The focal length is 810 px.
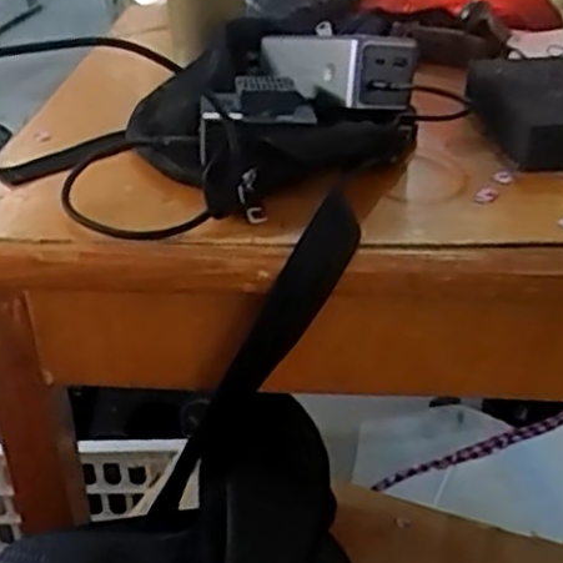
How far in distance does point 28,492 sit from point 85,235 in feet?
0.742

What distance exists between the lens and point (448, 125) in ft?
1.926

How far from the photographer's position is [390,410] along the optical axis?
3.721 feet

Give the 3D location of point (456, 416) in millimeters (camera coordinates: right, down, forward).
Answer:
(226, 178, 1076)

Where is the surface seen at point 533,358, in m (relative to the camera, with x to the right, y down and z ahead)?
(0.152, 0.048, 0.507)

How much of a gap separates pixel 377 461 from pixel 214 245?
72.8 cm

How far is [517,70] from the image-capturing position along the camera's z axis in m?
0.638

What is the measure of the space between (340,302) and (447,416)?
0.648 meters

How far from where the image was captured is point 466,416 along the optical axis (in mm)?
1068

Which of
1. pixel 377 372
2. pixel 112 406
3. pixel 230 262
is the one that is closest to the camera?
pixel 230 262

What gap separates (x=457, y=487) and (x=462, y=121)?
510mm

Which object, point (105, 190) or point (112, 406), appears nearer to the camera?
point (105, 190)

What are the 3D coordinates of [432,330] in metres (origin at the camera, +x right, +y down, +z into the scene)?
(0.090, 0.030, 0.499)

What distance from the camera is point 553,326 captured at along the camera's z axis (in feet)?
1.598

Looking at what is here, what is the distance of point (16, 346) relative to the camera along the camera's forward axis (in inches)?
20.93

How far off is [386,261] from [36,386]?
25.5cm

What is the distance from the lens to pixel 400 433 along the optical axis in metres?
1.123

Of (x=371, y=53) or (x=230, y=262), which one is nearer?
(x=230, y=262)

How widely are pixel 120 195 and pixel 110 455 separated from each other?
334mm

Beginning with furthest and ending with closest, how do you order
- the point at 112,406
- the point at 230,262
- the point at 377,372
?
the point at 112,406 → the point at 377,372 → the point at 230,262

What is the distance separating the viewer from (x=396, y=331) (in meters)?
0.500

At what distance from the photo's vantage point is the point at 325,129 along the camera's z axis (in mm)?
515
